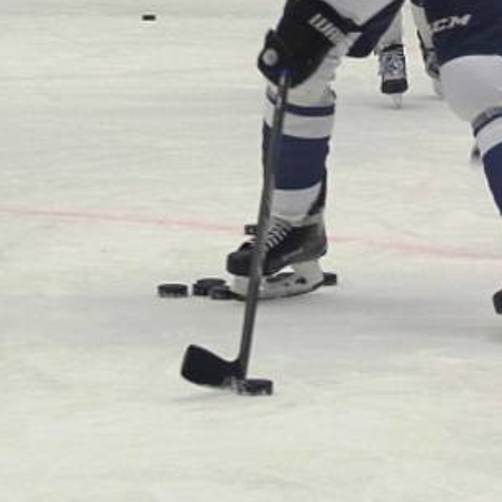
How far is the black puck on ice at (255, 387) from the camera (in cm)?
535.7
